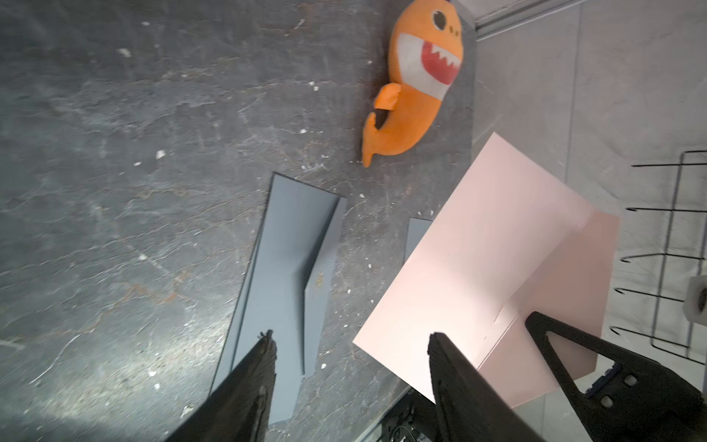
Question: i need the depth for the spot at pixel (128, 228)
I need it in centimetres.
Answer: 18.9

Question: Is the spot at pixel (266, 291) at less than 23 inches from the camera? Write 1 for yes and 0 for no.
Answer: 1

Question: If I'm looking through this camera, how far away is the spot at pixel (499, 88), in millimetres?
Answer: 632

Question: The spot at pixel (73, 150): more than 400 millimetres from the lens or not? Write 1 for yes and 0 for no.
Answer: 0

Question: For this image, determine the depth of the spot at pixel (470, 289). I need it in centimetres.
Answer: 22.4

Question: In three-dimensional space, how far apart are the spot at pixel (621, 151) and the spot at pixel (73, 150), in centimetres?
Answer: 79.6

